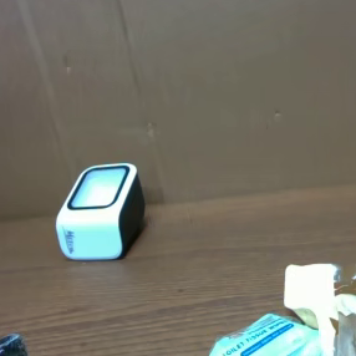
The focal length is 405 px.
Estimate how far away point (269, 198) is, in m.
0.611
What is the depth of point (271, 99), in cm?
57.9
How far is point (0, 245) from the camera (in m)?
0.608
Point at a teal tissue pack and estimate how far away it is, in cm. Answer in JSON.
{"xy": [258, 354], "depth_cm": 28.4}
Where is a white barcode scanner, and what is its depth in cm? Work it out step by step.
Position in the image: (100, 212)
Edge pixels: (58, 212), (144, 212)
Size in the image = 144 - 58 = 86 px
Physical size: about 11.5 cm
Distance from the camera = focal length * physical size / size in the image = 405 * 11.5 / 86 = 54.2 cm
